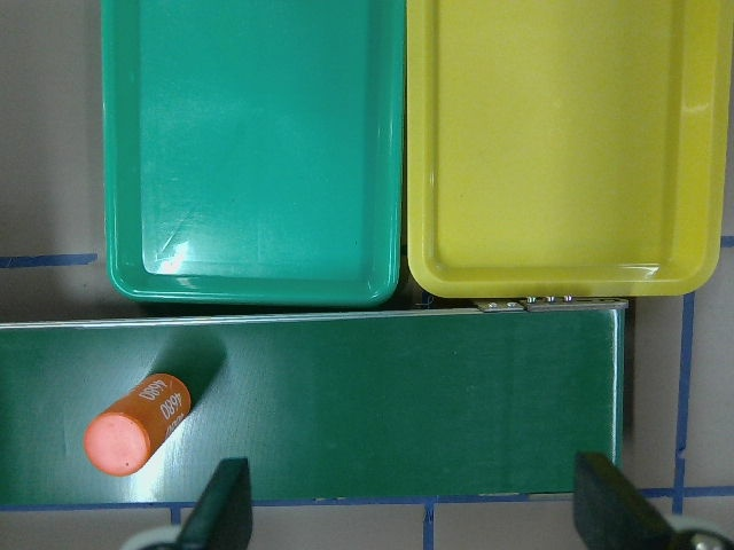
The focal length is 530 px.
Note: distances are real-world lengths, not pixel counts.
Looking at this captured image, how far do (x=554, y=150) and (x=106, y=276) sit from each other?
420 millimetres

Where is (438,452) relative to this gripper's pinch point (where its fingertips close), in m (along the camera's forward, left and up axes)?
(0.268, -0.044, -0.084)

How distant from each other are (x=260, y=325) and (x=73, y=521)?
30.4cm

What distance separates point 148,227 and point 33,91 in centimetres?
15.7

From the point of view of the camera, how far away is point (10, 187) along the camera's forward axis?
1.581ft

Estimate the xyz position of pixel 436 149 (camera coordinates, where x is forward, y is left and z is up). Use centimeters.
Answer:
(46.7, -5.9, 11.0)

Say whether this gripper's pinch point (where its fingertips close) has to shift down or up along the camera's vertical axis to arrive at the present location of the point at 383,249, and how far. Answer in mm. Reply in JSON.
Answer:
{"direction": "up", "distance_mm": 80}

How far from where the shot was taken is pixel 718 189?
1.453ft

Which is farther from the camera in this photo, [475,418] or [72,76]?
[72,76]

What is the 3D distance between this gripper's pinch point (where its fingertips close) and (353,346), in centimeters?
25.9

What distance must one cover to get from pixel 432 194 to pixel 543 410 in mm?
202

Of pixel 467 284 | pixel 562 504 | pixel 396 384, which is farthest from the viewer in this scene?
pixel 562 504

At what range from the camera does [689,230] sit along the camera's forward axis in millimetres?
459

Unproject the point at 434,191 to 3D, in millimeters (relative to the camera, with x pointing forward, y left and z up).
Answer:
(469, -57, 73)

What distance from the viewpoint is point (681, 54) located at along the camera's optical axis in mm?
453

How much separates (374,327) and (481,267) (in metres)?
0.125

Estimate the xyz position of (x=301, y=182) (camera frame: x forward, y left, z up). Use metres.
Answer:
(0.474, 0.061, 0.082)

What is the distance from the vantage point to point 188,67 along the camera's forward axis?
464 millimetres

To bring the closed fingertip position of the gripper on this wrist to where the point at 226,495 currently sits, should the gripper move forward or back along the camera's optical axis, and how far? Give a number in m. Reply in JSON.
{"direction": "back", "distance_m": 0.035}

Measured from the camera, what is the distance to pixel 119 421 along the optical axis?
343mm

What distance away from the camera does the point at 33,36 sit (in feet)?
1.527

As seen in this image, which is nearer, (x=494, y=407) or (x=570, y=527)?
(x=494, y=407)

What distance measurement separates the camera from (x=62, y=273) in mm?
490

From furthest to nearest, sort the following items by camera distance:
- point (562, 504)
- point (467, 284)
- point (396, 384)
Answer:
point (562, 504) > point (467, 284) > point (396, 384)

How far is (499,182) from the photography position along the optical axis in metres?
0.472

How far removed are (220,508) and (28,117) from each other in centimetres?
48.7

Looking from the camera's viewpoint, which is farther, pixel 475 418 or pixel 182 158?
pixel 182 158
